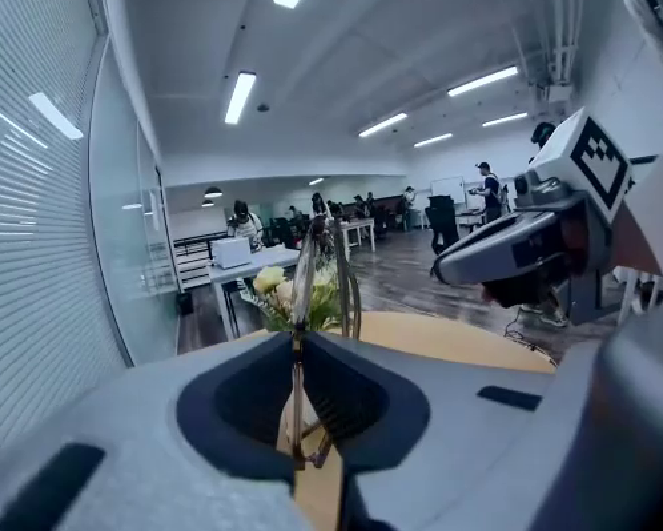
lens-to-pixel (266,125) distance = 358 centimeters.
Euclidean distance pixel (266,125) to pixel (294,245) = 278 centimeters.
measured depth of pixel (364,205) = 547 centimeters.
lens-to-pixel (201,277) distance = 360 centimeters.
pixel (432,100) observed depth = 368 centimeters.
